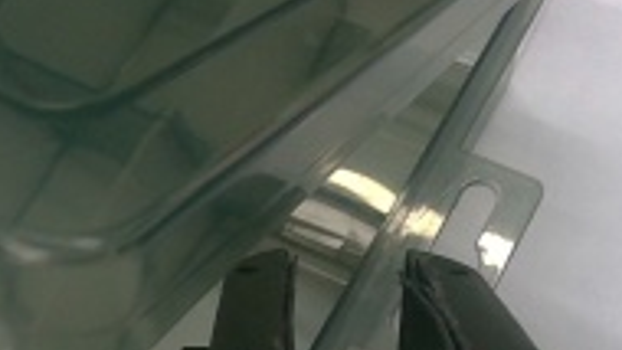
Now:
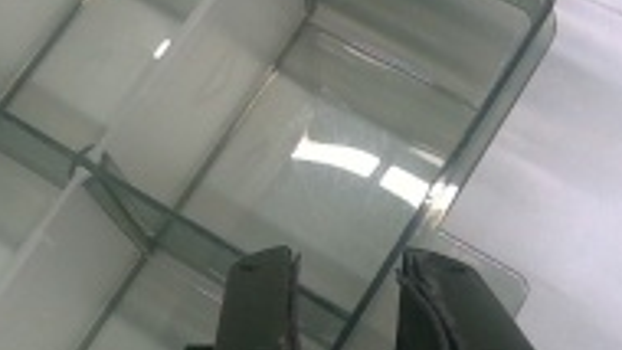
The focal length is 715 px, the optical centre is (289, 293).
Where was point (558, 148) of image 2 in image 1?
[572, 110]
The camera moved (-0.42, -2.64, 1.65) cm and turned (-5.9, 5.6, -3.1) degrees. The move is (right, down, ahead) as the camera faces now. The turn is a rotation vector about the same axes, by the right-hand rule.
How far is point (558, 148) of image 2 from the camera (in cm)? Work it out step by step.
In image 1: (572, 110)
Lens distortion: small
Corrected for the turn = (572, 110) rotated by (5.9, -5.6, 3.1) degrees = (512, 51)
Parallax in y = 51 - 148 = -97 px
Pixels from centre = 51 - 293 = -242 px
Depth = (focal length · move down - pixels from centre · move ahead) / parallax = (715 · (-2.64) - (-242) · 1.65) / (-97) = (-1887.6 - (-399.3)) / (-97) = -1488.3 / (-97) = 15.3 cm
